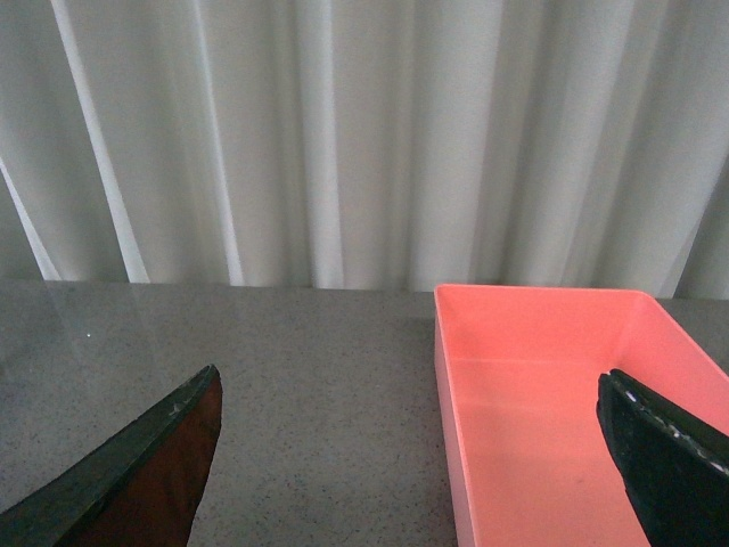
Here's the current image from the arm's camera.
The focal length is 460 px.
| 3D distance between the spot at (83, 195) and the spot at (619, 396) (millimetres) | 796 |
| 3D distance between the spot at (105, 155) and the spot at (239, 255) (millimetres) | 225 |
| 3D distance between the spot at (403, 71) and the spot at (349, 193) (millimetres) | 173 |
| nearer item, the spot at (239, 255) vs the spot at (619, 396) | spot at (619, 396) |
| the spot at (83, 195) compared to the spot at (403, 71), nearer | spot at (403, 71) |
